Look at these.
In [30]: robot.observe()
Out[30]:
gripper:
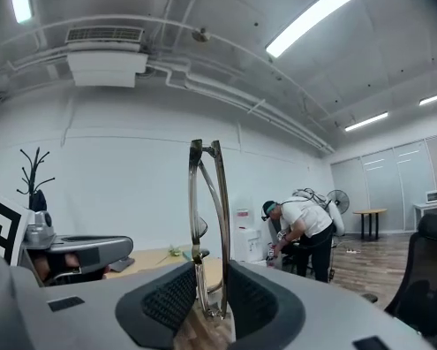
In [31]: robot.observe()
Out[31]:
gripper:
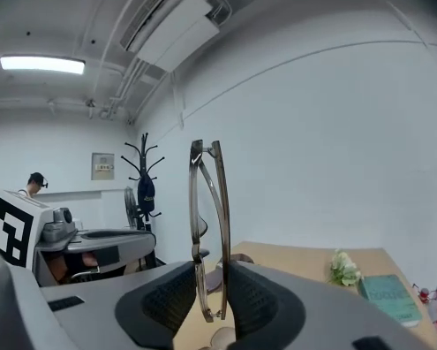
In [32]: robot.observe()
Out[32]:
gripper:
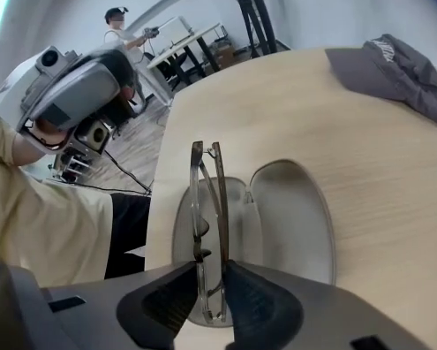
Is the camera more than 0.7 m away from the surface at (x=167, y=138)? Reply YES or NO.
NO.
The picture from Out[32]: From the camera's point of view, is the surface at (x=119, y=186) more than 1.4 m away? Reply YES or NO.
YES.
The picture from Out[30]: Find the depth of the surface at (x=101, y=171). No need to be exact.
1.5 m.
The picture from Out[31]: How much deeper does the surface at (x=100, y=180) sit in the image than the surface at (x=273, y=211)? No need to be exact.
1.5 m.
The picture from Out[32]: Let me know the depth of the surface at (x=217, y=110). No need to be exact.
0.3 m.
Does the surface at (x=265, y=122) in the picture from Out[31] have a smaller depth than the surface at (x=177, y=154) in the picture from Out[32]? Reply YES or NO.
NO.
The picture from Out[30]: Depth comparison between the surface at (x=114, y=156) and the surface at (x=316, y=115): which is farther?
The surface at (x=316, y=115).
